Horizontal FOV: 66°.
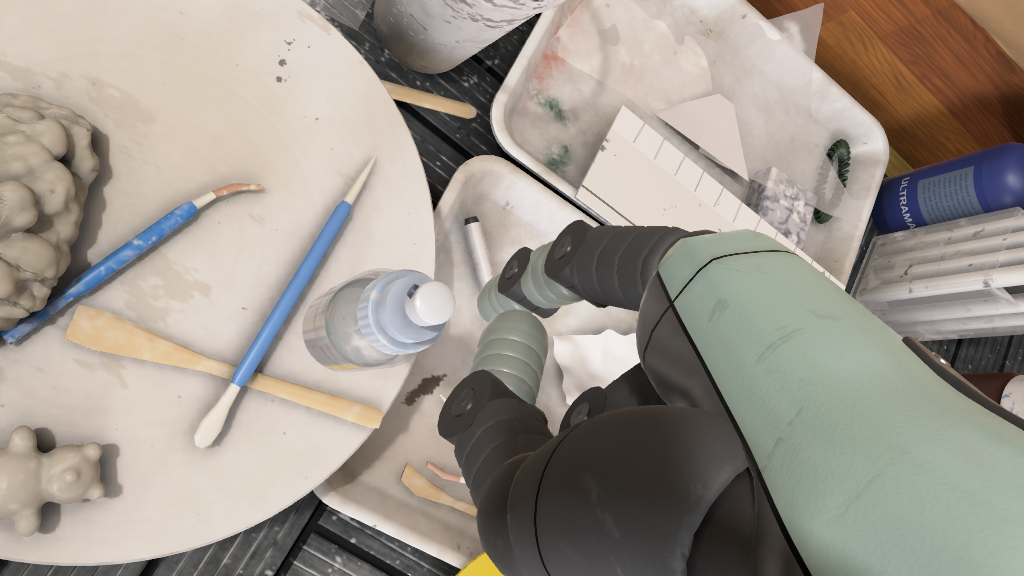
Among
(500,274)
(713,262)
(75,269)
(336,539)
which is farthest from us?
(336,539)

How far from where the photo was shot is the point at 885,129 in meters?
0.70

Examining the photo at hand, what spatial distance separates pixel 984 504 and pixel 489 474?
0.275 feet

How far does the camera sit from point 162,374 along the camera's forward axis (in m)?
0.35

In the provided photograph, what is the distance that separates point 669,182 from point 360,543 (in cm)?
30.7

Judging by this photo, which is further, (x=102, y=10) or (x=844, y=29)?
(x=844, y=29)

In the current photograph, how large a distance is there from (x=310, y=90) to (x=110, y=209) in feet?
0.36

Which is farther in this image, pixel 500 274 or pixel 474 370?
pixel 500 274

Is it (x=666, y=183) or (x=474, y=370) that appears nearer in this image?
(x=474, y=370)

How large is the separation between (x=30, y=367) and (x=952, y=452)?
1.136 ft

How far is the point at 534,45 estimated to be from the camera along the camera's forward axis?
0.51 m

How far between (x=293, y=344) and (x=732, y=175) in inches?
14.67

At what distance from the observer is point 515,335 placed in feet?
0.57

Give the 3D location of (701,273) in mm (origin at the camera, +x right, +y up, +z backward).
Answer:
(30, 2, -125)

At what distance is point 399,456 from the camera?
462 millimetres

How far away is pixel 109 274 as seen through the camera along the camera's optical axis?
0.34 m

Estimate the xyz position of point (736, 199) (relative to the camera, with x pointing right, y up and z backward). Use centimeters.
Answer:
(16.2, 6.4, -56.7)

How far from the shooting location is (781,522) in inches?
3.30

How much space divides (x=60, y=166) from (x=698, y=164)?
0.42 m

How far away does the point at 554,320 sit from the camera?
0.52 meters

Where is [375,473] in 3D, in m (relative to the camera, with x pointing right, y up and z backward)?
(-0.079, -0.107, -0.454)

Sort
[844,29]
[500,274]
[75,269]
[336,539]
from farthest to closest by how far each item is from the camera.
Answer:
1. [844,29]
2. [336,539]
3. [75,269]
4. [500,274]

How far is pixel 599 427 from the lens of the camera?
0.366 feet
